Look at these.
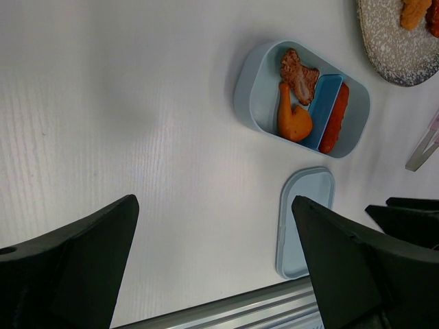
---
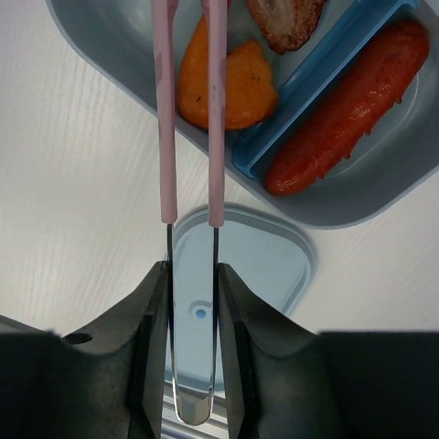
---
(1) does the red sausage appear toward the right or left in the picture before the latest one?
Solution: Right.
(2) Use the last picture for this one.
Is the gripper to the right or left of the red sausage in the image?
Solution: Left.
